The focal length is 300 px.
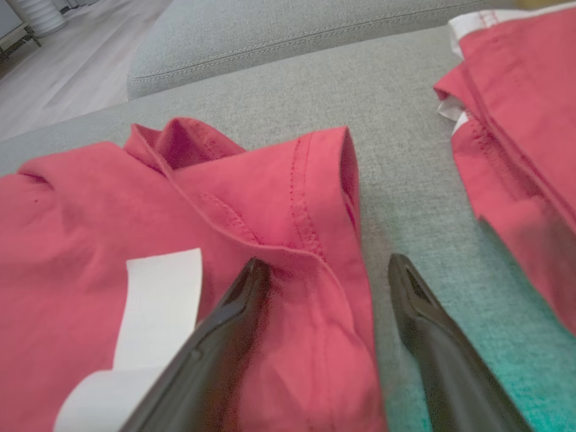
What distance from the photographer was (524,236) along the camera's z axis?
7.2 centimetres

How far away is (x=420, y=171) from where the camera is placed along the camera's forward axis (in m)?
0.120

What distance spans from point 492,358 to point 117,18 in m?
2.984

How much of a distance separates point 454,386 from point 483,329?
0.029 meters

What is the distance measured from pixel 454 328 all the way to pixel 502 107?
0.079 meters

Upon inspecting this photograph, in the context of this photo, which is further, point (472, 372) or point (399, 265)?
point (399, 265)

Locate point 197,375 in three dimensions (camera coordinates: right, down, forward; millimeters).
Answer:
(-20, 35, 66)

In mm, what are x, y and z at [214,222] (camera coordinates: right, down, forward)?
(-24, 2, 104)

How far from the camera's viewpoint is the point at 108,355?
0.301 feet

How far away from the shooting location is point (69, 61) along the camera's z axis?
1916 mm

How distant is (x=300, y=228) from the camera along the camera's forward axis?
0.301 ft

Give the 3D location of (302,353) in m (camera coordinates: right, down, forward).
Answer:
(0.004, 0.037, 0.078)

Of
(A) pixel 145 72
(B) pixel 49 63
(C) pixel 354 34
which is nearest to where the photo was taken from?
(C) pixel 354 34

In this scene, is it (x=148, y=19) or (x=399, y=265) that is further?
(x=148, y=19)

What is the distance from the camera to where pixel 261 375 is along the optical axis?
3.06 inches

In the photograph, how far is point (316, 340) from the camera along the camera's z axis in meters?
0.079

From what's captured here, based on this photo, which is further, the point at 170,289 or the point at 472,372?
the point at 170,289

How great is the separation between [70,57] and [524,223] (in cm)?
252.9

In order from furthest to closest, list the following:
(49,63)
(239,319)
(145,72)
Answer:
(49,63) > (145,72) > (239,319)

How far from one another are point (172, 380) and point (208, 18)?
1.587 feet

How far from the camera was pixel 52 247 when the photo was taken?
117 mm

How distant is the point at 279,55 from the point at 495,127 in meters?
0.348

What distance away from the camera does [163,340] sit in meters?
0.089
